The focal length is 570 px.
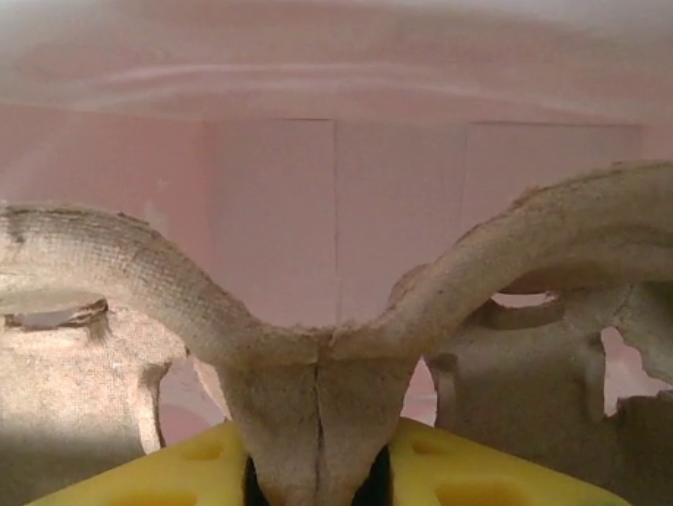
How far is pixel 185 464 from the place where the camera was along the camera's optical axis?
7.4 centimetres

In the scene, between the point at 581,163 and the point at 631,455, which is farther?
the point at 581,163

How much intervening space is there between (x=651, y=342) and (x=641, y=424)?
1.7cm

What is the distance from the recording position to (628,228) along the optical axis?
0.273 ft

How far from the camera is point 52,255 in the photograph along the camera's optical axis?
6.9cm

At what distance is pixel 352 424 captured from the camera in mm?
74

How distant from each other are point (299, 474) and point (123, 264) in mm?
34

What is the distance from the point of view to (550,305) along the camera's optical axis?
0.359ft

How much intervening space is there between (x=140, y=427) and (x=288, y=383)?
5.1 cm

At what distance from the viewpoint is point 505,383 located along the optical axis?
0.11 meters

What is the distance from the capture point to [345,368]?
0.243ft

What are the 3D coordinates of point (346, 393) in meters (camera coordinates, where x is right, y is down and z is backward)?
(0.001, 0.018, -0.074)

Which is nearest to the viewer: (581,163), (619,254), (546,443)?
(619,254)

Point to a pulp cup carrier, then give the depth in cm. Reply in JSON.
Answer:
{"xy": [131, 275], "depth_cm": 7.0}

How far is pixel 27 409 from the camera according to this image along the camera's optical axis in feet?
0.36

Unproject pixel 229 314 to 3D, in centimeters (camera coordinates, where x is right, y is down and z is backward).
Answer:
(-1.4, 0.8, -7.2)

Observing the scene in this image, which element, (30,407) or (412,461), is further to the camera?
(30,407)

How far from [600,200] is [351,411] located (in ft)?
0.14
